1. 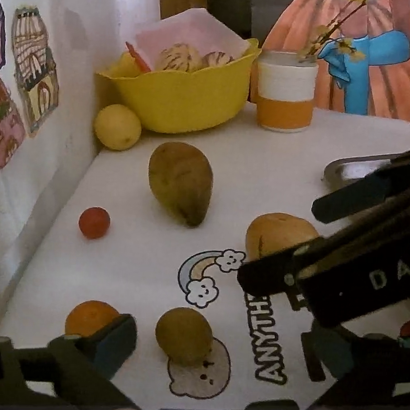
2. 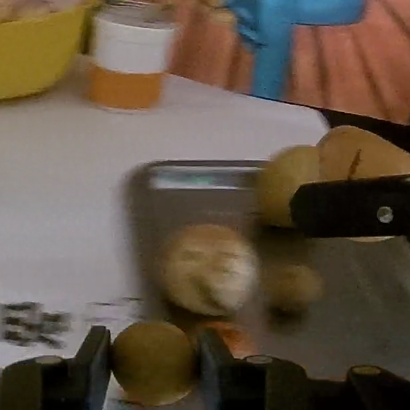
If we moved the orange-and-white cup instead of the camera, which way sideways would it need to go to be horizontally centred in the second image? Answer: Right.
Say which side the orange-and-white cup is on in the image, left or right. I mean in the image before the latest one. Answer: Right.
